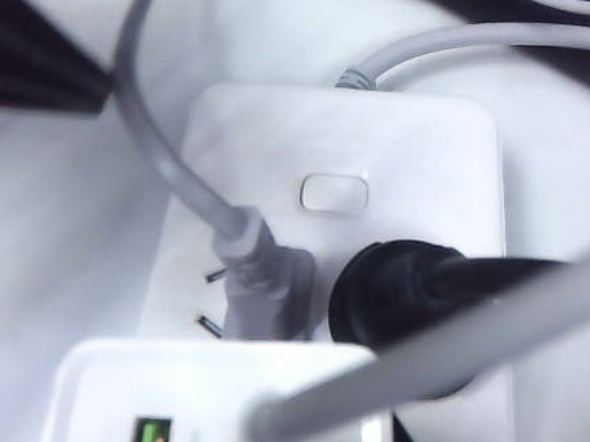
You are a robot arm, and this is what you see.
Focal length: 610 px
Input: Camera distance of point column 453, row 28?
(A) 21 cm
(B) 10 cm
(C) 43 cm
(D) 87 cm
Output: (A) 21 cm
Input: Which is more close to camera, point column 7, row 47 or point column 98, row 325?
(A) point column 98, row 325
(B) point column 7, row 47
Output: (B) point column 7, row 47
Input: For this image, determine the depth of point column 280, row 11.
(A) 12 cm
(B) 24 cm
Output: (B) 24 cm
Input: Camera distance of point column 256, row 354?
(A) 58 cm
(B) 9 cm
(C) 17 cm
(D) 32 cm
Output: (B) 9 cm
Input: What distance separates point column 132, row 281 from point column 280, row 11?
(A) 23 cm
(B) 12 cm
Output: (B) 12 cm
